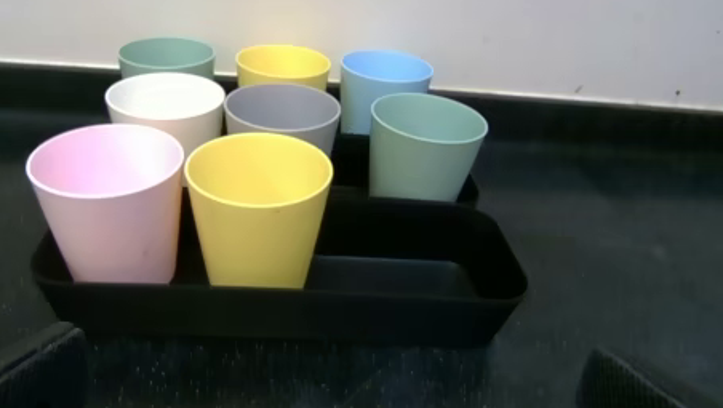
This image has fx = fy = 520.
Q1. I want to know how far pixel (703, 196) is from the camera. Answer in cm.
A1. 49.5

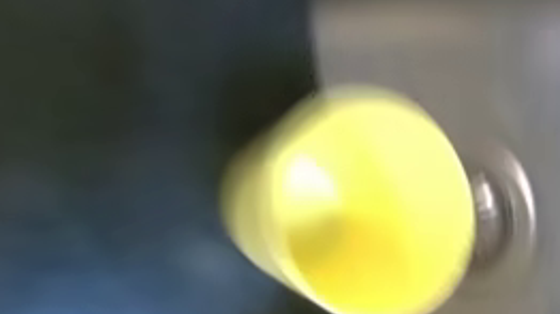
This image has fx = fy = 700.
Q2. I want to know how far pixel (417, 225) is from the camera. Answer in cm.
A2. 25.8

